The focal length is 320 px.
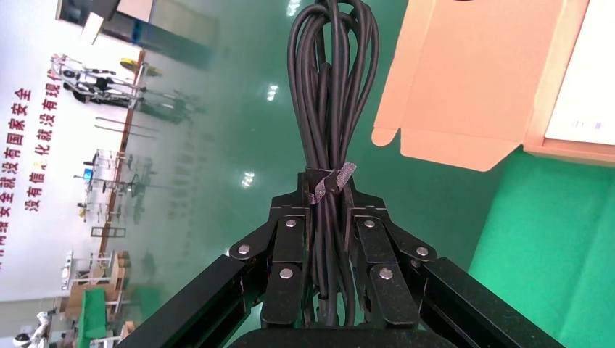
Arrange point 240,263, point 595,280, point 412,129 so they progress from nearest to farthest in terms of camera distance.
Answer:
1. point 240,263
2. point 595,280
3. point 412,129

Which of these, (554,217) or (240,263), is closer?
(240,263)

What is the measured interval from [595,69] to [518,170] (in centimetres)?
13.6

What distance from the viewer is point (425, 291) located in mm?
102

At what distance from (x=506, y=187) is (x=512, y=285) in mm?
126

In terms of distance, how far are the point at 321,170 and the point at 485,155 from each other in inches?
13.59

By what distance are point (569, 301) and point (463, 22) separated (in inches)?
15.28

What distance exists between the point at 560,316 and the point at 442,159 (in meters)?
0.230

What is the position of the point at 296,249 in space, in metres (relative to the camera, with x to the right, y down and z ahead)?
(-0.004, 0.024, 0.105)

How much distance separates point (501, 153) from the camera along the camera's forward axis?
395 mm

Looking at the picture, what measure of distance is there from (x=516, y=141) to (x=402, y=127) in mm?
164

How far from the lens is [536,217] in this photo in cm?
39.0

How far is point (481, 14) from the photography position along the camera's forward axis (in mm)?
436

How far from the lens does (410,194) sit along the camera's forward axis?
1.737ft

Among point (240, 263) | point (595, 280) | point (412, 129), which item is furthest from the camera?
point (412, 129)

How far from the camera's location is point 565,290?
36.2cm

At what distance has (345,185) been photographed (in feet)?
0.483

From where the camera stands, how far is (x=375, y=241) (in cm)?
11.0

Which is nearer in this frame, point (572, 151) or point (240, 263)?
point (240, 263)

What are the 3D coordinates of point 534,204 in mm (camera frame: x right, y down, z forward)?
(284, 33, 392)

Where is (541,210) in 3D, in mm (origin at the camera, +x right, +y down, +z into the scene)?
(288, 41, 387)

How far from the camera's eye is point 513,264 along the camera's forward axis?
0.403 m

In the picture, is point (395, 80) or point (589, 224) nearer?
point (589, 224)
